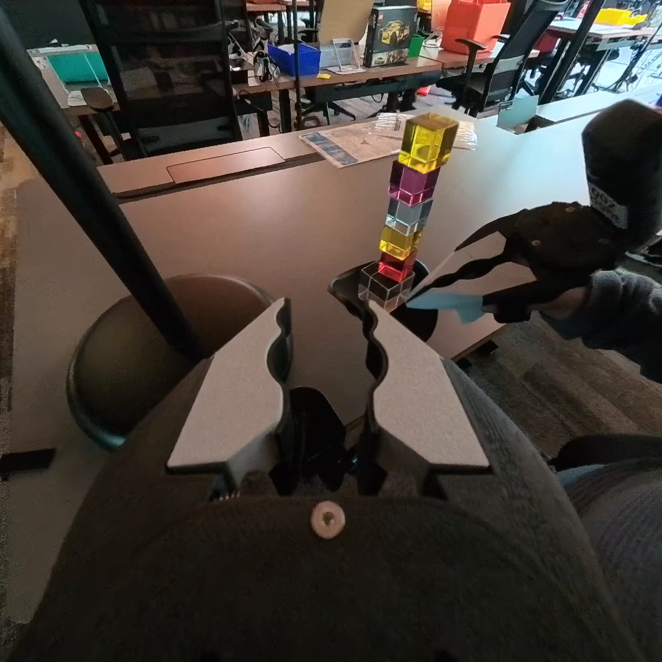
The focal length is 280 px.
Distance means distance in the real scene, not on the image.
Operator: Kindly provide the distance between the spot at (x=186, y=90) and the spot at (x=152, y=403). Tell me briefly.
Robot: About 1425 millimetres, straight-line.
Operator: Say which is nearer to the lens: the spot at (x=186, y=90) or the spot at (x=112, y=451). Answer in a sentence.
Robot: The spot at (x=112, y=451) sits closer.
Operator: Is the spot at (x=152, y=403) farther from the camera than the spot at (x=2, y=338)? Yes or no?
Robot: no
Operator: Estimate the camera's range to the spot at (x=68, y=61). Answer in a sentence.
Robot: It's roughly 1272 millimetres from the lens.
